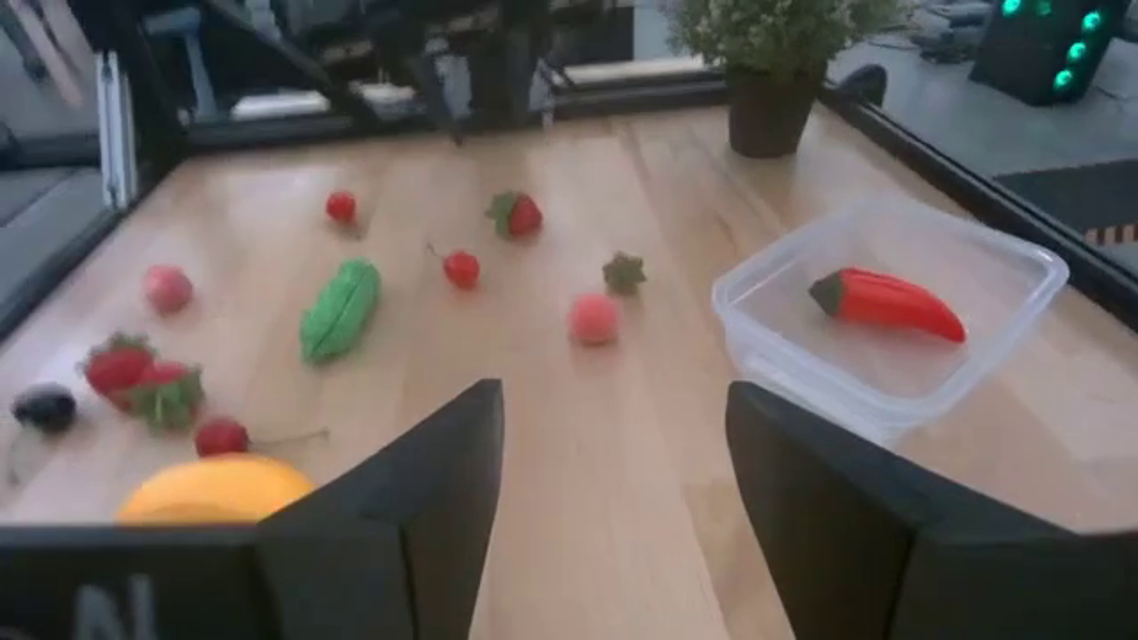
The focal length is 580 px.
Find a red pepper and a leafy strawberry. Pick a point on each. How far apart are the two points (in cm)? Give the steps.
Red pepper: pixel (859, 296), depth: about 33.8 cm
Leafy strawberry: pixel (116, 363), depth: about 32.8 cm
Difference across the image: about 43.5 cm
Depth difference = 33.8 - 32.8 = 1.0 cm
Straight-line distance = sqrt(difference across the image^2 + depth difference^2) = sqrt(43.5^2 + 1.0^2) = 43.5 cm
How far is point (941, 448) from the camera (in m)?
0.281
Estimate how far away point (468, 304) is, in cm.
39.6
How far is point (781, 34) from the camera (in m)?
0.433
